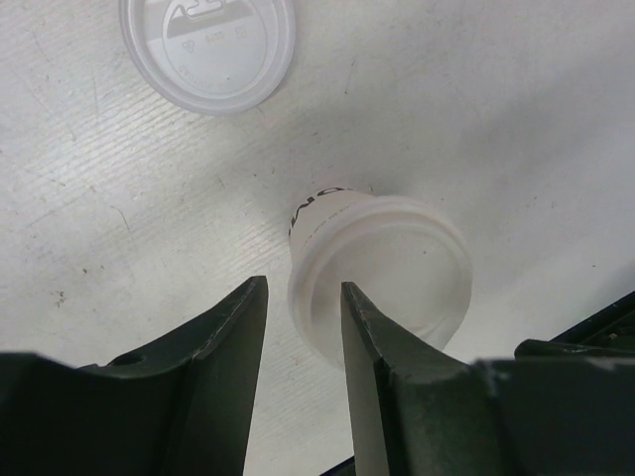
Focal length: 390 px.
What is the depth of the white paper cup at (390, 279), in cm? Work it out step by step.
Real size ≈ 8.4 cm
Endpoints: (291, 276), (472, 282)
Apparent size = √((472 − 291)² + (282 − 276)²) = 181 px
Depth = focal length × real size ÷ apparent size = 390 × 8.4 ÷ 181 = 18.1 cm
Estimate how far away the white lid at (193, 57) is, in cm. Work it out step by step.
Real size ≈ 8.8 cm
Endpoints: (132, 57), (291, 57)
Apparent size = 291 − 132 = 159 px
Depth = focal length × real size ÷ apparent size = 390 × 8.8 ÷ 159 = 21.6 cm
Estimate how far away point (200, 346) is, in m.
0.082
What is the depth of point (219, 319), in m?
0.099
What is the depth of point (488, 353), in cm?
35.6
